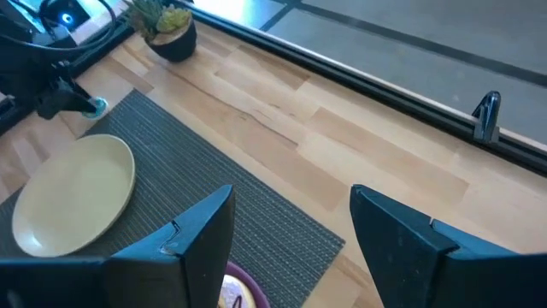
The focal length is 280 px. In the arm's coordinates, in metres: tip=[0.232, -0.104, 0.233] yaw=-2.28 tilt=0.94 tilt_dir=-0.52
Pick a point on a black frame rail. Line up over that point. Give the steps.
Black frame rail: pixel (407, 101)
Where the gripper would land: (336, 284)
Gap right in the picture ≈ 0.127 m
Gap up in the picture ≈ 0.234 m
Picture right, in the arm's axes = (cos(yaw), sin(yaw)) = (cos(-2.28), sin(-2.28)) = (-0.651, -0.759)
Picture up, in the arm's axes = (-sin(yaw), cos(yaw)) = (0.759, -0.651)
Move = gap right · picture right + gap up · picture up = 0.127 · (-0.651, -0.759) + 0.234 · (0.759, -0.651) = (0.095, -0.249) m
Goal = tip + move = (0.232, -0.104) + (0.095, -0.249) = (0.327, -0.353) m
Length of the move = √(0.095² + (-0.249)²) = 0.267 m
Lined up before moving (within 0.02 m)? 0.267 ≥ 0.02, so no
